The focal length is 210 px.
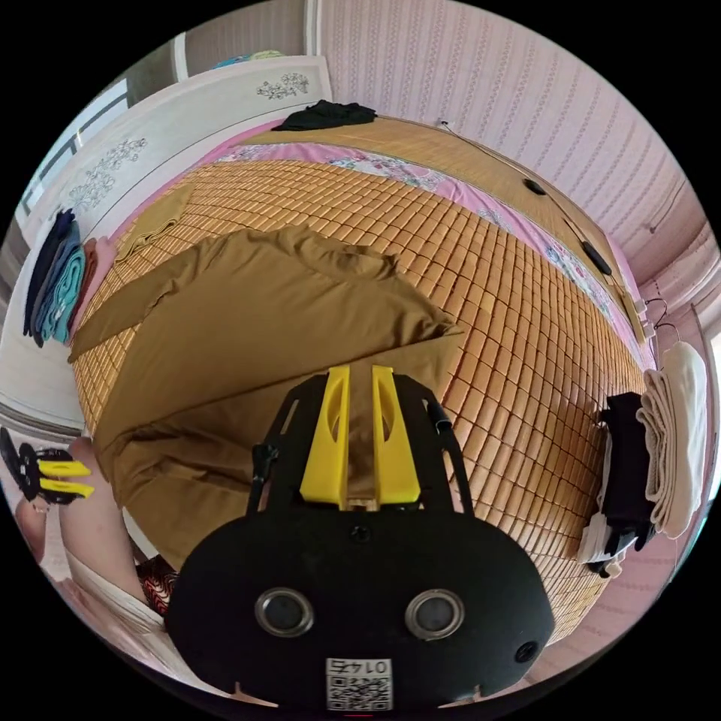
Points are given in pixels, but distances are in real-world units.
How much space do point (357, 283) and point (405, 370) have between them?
125mm

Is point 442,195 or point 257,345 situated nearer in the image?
point 257,345

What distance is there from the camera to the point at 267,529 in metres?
0.042

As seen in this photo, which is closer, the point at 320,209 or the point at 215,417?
the point at 215,417

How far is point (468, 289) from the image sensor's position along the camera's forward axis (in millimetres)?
260

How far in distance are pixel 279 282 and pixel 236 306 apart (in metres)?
0.065

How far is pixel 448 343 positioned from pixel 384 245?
0.172m

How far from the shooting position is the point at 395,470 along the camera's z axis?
64mm

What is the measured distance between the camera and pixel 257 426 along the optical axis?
193mm

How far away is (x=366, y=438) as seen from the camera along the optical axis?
19.4cm

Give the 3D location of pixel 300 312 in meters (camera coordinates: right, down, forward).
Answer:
(-0.068, -0.063, 0.239)

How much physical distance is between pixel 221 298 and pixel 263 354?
113mm

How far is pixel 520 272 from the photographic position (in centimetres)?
28.1

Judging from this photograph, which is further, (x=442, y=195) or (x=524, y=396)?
(x=442, y=195)

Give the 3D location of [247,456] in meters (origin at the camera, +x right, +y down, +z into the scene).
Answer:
(-0.111, 0.091, 0.182)

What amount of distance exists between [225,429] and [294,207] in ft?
1.230

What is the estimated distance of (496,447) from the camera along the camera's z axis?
19.6 cm

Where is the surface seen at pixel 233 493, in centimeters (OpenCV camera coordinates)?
(-12.6, 12.9, 16.8)

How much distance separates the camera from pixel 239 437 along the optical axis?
0.188 meters

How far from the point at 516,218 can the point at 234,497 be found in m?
0.732

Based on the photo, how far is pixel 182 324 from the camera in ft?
0.736
